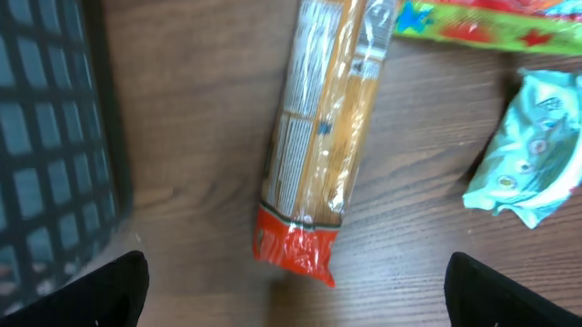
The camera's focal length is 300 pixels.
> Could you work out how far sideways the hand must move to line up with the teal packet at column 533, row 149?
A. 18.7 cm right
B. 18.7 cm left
A.
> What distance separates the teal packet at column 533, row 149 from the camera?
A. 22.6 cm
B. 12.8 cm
A.
